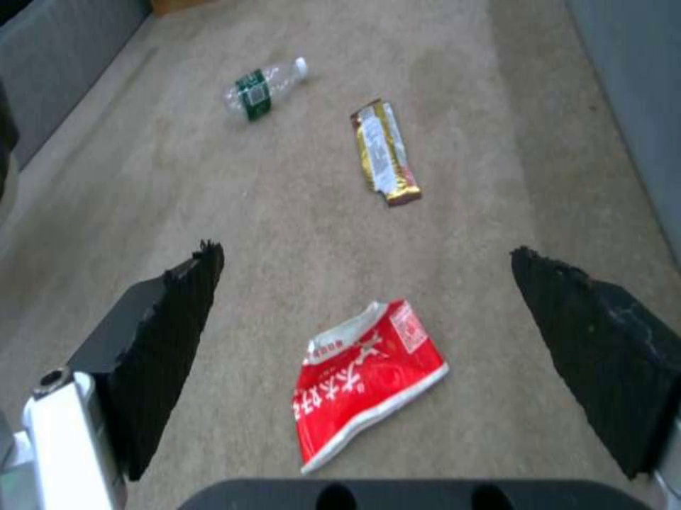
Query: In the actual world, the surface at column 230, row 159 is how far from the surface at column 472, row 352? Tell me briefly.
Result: That's roughly 0.506 m.
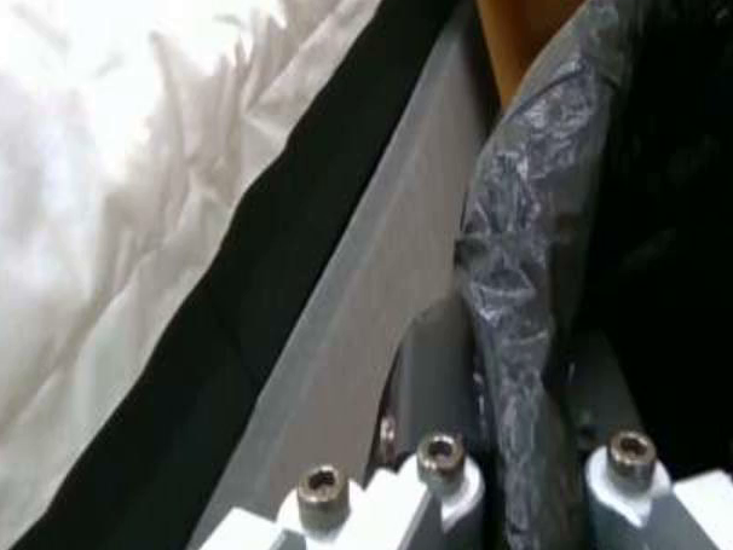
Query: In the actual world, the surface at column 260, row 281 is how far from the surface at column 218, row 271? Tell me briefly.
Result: That's roughly 0.054 m.
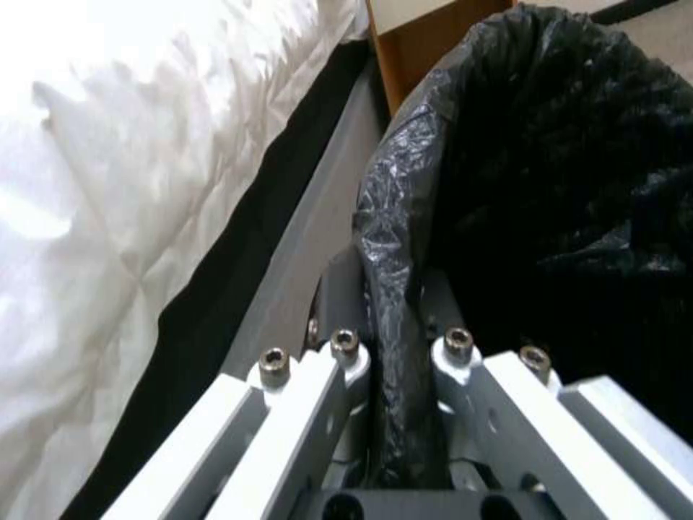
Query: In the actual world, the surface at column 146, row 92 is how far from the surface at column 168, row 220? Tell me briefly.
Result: That's roughly 0.100 m.
